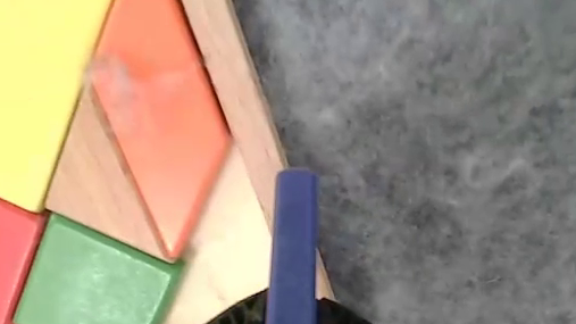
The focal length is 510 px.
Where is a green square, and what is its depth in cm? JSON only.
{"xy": [99, 292], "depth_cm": 14.2}
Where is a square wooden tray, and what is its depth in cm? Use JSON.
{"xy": [245, 102], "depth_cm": 12.7}
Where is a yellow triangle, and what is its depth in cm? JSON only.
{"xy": [23, 67], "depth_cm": 12.7}
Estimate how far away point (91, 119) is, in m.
0.13
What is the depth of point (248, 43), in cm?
12.9
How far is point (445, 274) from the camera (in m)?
0.14
